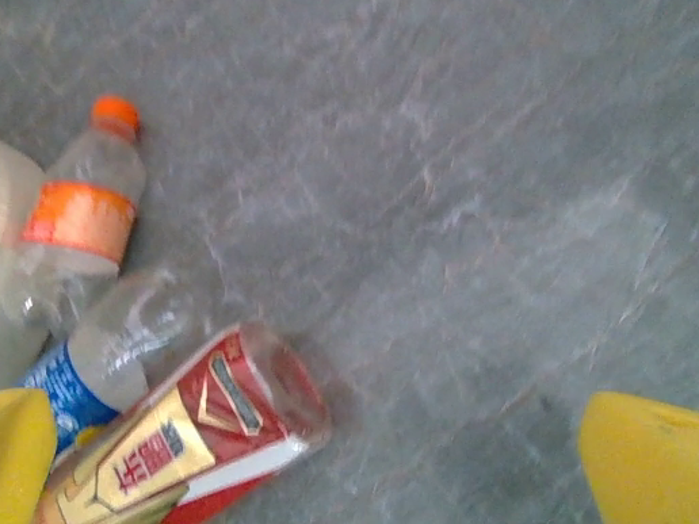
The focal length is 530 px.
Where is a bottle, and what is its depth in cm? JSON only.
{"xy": [61, 264], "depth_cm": 30.1}
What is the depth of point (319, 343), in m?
0.292
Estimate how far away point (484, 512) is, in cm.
24.4
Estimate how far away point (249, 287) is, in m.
0.315
